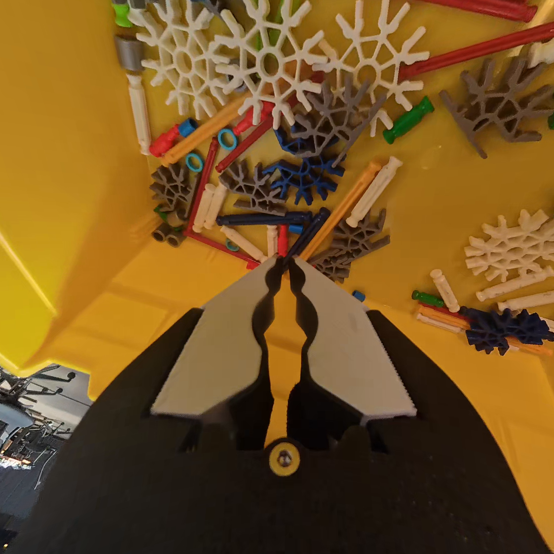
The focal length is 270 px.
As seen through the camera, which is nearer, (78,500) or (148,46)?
(78,500)

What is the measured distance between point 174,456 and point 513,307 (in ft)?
0.571

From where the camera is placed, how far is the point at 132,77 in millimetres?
119

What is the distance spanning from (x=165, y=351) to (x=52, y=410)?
4.677 meters

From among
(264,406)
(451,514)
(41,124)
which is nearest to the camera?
(451,514)

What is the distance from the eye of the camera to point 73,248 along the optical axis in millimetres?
126

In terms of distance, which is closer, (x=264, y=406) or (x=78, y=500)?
(x=78, y=500)

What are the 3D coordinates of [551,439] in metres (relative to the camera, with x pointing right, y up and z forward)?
(0.149, -0.088, 0.136)

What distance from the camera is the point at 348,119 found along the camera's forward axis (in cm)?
10.0

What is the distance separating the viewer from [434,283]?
0.151 meters

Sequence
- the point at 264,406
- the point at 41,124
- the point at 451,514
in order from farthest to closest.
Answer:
the point at 41,124 > the point at 264,406 > the point at 451,514

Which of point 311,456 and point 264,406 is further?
point 264,406

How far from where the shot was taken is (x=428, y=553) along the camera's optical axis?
0.038 m

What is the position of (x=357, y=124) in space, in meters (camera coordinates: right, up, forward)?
(0.031, 0.057, 0.103)

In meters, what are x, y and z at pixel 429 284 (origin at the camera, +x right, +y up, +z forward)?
(0.089, -0.005, 0.153)

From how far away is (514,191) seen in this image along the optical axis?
109mm

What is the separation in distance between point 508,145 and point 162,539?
0.492 feet

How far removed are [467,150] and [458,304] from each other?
87 mm

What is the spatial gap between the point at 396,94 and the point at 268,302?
0.086 metres

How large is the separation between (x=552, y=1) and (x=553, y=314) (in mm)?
142

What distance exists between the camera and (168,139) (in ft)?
0.439

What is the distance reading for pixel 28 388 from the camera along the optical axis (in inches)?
120.50

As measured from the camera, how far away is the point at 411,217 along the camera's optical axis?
13.0 centimetres
